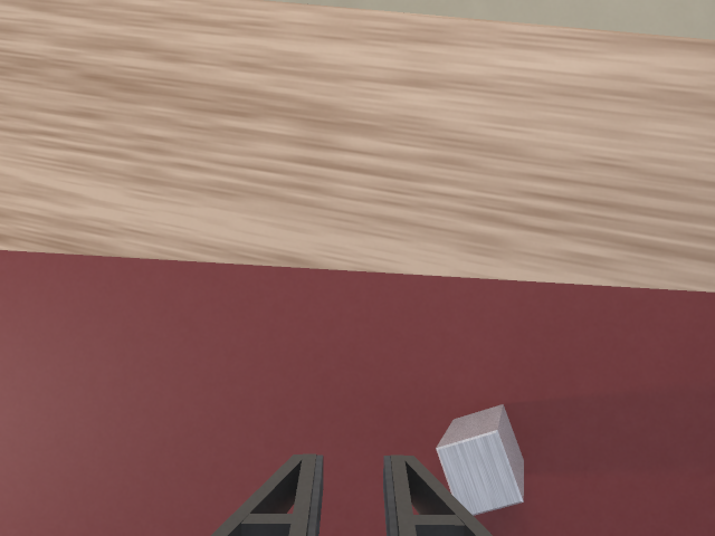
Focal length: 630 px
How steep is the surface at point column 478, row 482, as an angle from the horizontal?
0°
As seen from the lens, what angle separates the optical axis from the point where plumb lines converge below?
15°
